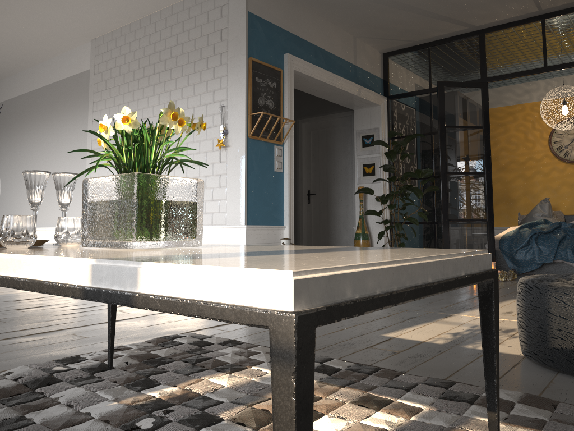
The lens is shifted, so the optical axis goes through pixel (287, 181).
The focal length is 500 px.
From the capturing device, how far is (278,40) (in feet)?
16.6

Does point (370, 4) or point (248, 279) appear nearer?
point (248, 279)

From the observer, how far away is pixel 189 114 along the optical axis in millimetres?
5073

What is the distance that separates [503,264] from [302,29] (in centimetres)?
379

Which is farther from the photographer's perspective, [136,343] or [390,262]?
[136,343]

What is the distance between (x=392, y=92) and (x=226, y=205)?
10.7 feet

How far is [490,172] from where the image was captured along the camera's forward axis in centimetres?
589

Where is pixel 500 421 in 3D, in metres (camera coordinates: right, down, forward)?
(0.60, 0.67, 1.38)

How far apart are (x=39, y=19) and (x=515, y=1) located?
537cm

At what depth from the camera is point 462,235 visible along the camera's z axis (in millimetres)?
5778

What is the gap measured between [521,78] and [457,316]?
239 inches

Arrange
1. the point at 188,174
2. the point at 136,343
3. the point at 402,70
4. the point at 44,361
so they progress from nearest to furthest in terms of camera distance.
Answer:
1. the point at 44,361
2. the point at 136,343
3. the point at 188,174
4. the point at 402,70

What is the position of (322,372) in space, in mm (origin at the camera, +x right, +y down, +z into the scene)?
(133, 713, 1850)

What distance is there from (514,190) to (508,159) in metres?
0.52

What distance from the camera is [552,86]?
26.2 feet

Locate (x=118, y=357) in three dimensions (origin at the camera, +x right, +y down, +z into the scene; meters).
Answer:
(-0.69, 0.72, 2.04)

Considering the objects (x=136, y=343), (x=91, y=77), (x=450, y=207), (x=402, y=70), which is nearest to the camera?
(x=136, y=343)

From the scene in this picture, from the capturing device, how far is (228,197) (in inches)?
183

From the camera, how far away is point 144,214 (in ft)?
3.69

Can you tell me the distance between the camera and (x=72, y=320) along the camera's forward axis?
10.0ft

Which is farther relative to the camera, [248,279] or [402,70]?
[402,70]

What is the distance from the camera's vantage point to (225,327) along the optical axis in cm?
284

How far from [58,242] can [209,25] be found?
13.1 feet
